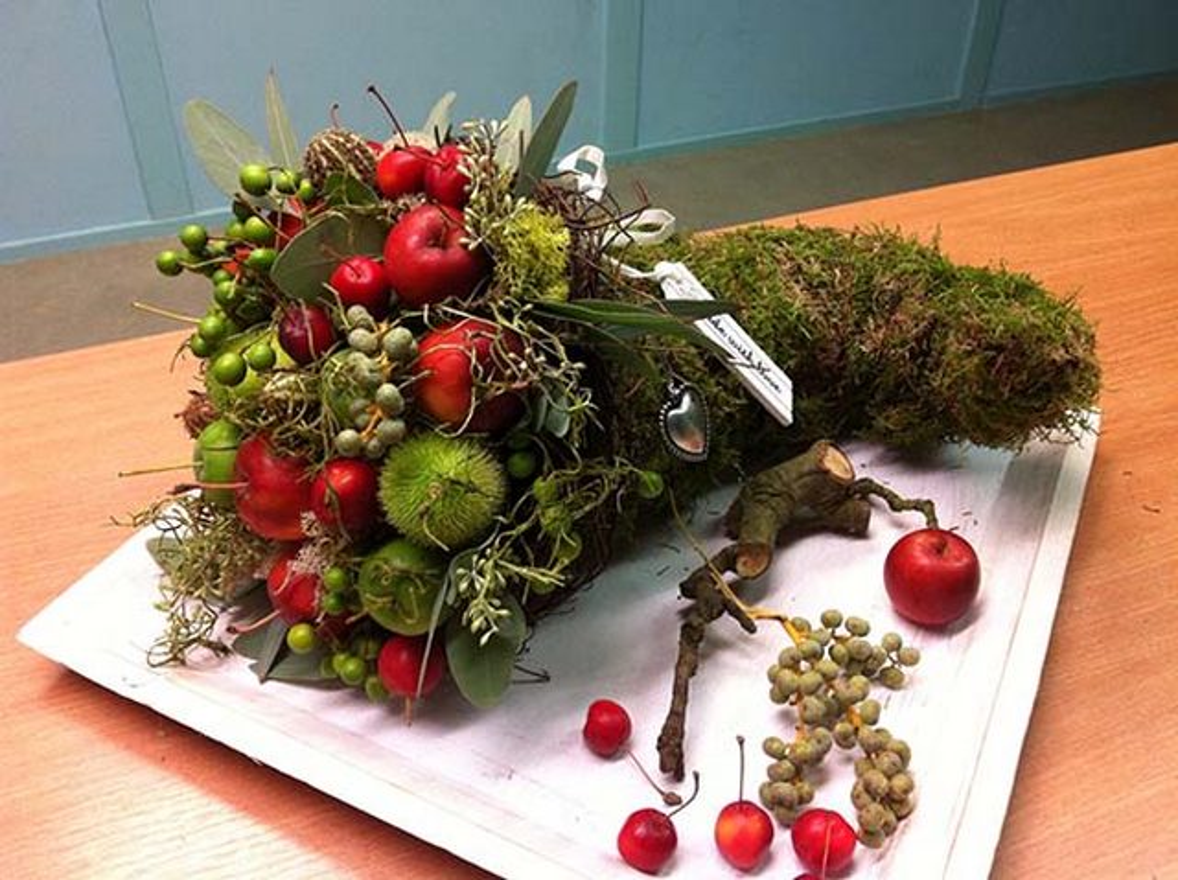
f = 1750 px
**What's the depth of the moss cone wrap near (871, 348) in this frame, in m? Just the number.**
0.947

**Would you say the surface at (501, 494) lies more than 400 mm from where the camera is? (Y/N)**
Y

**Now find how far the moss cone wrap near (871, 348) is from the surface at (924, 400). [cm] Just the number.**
4.1

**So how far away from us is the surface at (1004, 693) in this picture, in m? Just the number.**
0.824

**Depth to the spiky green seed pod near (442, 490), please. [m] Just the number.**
0.737

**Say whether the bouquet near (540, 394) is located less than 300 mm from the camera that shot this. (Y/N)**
N

